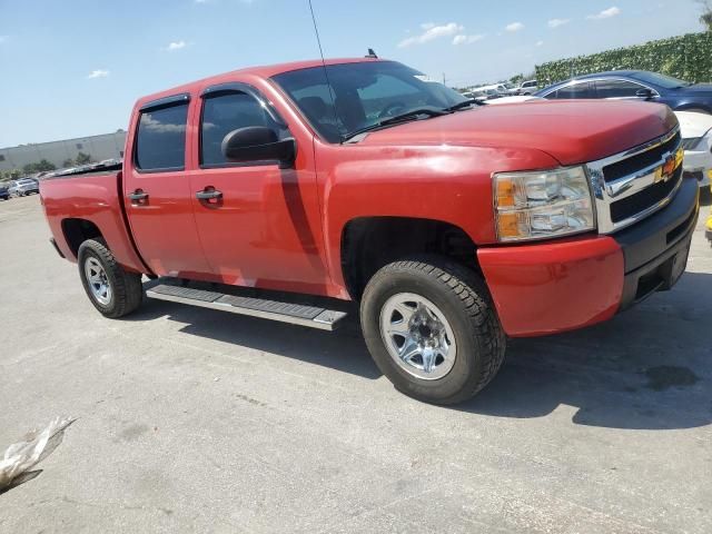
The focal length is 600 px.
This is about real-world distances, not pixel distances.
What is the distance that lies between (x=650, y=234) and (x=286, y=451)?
6.92ft

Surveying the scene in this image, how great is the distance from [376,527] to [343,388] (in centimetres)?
132

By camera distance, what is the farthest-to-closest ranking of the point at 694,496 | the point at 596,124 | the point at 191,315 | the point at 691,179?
the point at 191,315 → the point at 691,179 → the point at 596,124 → the point at 694,496

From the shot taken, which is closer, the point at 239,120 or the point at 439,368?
the point at 439,368

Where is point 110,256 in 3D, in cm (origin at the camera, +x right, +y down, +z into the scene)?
(-230, -10, 563)

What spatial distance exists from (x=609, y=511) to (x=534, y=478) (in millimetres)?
343

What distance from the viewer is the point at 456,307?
3.00 metres

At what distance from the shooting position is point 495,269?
2811mm

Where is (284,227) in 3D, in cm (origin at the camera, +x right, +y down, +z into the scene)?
(-45, -25, 375)

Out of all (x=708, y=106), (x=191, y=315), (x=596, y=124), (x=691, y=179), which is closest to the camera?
(x=596, y=124)

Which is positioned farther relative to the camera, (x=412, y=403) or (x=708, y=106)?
(x=708, y=106)

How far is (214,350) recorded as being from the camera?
4750 millimetres

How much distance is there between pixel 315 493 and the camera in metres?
2.77

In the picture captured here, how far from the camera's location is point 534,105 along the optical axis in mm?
3689

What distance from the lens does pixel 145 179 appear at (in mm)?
4750

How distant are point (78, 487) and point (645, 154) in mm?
3359

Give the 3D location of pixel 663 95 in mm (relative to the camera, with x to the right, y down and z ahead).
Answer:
(5130, -2866, 10039)

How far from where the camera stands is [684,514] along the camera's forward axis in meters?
2.27

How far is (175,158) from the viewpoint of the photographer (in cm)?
454

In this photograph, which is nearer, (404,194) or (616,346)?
(404,194)

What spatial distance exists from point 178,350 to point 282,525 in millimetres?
2585

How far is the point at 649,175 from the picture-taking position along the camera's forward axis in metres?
2.99

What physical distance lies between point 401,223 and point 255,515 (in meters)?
1.66
